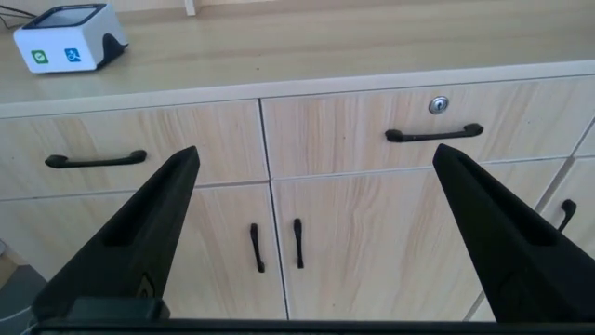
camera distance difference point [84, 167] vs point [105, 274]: 32.1 centimetres
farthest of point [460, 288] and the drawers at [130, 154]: point [460, 288]
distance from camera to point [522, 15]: 45.4 centimetres
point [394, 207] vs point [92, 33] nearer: point [92, 33]
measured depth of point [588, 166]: 46.1 centimetres
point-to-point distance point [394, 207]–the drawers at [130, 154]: 38.8 centimetres
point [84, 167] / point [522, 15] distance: 66.0 centimetres
